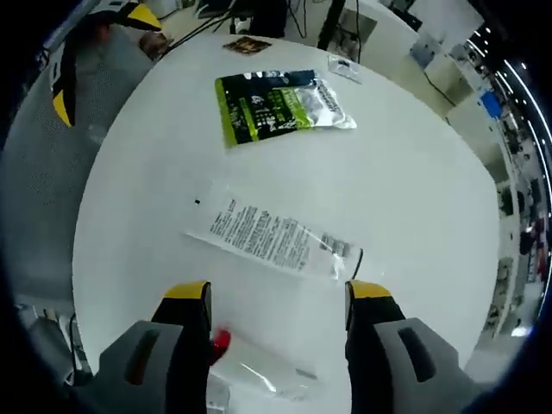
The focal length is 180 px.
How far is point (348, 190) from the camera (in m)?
0.181
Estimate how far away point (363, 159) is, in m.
0.193
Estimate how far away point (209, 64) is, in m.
0.199
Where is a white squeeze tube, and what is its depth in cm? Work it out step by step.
Pixel: (221, 219)
Opposite edges: (262, 263), (281, 215)
Span in pixels = sqrt((281 - 262)**2 + (263 - 215)**2) = 52 px
Actual span ~ 4.1 cm
Distance = focal length * actual span / span in pixels = 180 * 4.1 / 52 = 14.2 cm
